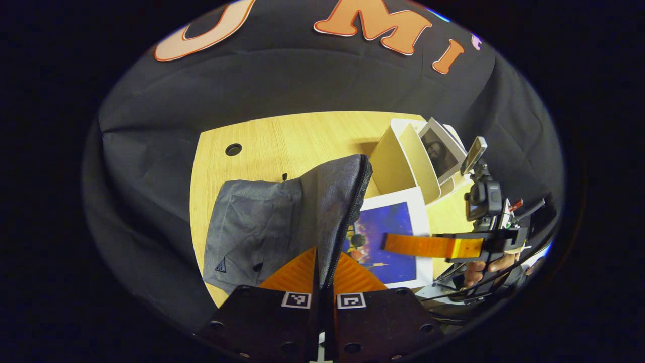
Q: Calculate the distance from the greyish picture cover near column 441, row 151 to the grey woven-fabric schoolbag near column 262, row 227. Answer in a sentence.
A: They're about 49 cm apart.
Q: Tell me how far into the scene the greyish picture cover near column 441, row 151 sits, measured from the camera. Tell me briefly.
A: Depth: 33 cm.
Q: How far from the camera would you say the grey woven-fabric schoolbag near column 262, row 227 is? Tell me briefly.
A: Close to 33 cm.
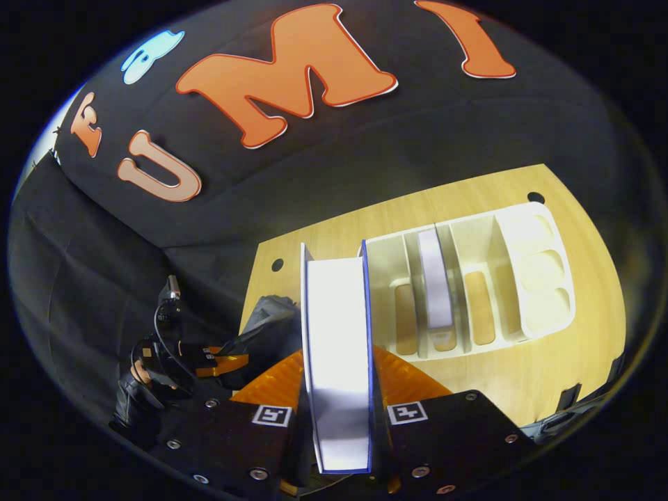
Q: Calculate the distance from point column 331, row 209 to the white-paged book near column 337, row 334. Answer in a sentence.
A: They're about 61 cm apart.
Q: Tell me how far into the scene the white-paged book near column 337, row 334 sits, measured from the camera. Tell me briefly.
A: Depth: 11 cm.
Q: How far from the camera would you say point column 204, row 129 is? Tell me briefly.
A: Close to 35 cm.
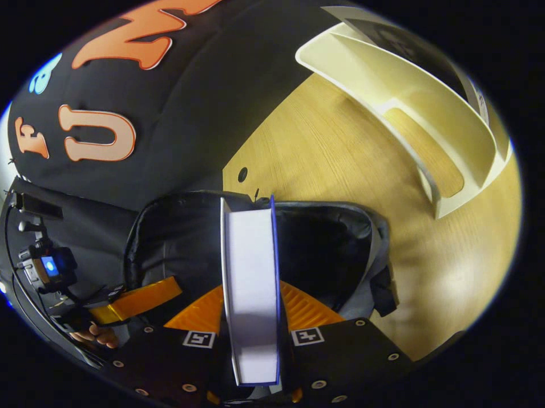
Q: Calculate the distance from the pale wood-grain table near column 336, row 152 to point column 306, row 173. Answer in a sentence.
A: They're about 9 cm apart.
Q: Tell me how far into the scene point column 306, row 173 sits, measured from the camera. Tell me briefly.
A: Depth: 39 cm.
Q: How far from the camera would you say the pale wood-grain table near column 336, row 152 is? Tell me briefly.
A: Close to 33 cm.
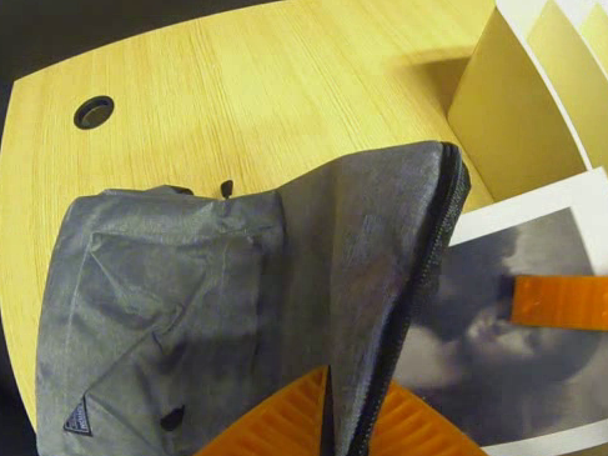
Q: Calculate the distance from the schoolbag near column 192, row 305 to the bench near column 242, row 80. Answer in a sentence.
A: They're about 31 cm apart.
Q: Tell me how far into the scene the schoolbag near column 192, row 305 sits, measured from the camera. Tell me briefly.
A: Depth: 31 cm.
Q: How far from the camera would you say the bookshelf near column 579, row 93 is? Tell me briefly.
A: Close to 30 cm.
